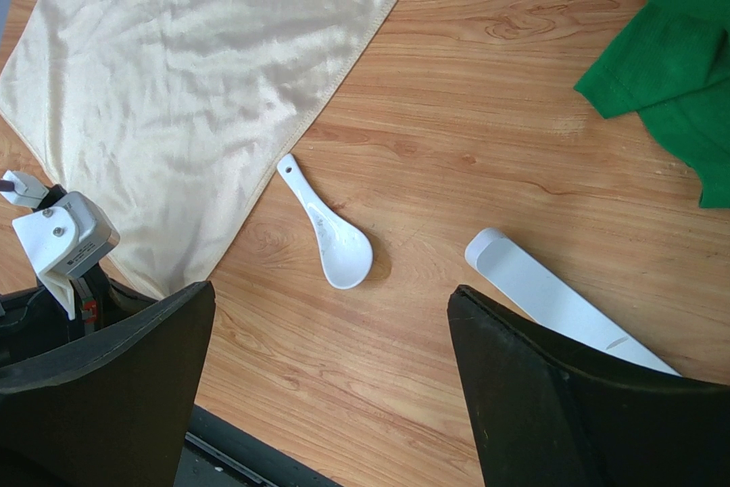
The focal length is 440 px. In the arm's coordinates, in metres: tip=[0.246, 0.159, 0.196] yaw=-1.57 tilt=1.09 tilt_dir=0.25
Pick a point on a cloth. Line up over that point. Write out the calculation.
Cloth: pixel (160, 95)
Where the gripper would land: (441, 301)
Error right in the image: about -0.286 m
Error up in the image: about 0.220 m
Image right, in the arm's axes = (cos(yaw), sin(yaw)) = (cos(-1.57), sin(-1.57)) = (0.001, -1.000)
Image up, in the arm's axes = (-sin(yaw), cos(yaw)) = (1.000, 0.001)
Move = error right * image right + error up * image up = -0.286 * (0.001, -1.000) + 0.220 * (1.000, 0.001) = (0.220, 0.286) m
Target = tip + move = (0.246, 0.159) + (0.220, 0.286) = (0.466, 0.445) m
Distance to move = sqrt(0.220^2 + 0.286^2) = 0.361 m
Lined up already (within 0.02 m)? 0.361 >= 0.02, so no
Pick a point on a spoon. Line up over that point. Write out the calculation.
Spoon: pixel (343, 242)
Where the gripper would land: (441, 301)
Error right in the image: about -0.071 m
Error up in the image: about 0.046 m
Image right, in the arm's axes = (cos(yaw), sin(yaw)) = (cos(-1.57), sin(-1.57)) = (0.001, -1.000)
Image up, in the arm's axes = (-sin(yaw), cos(yaw)) = (1.000, 0.001)
Move = error right * image right + error up * image up = -0.071 * (0.001, -1.000) + 0.046 * (1.000, 0.001) = (0.046, 0.071) m
Target = tip + move = (0.246, 0.159) + (0.046, 0.071) = (0.292, 0.230) m
Distance to move = sqrt(0.046^2 + 0.071^2) = 0.085 m
Lined up already (within 0.02 m)? 0.085 >= 0.02, so no
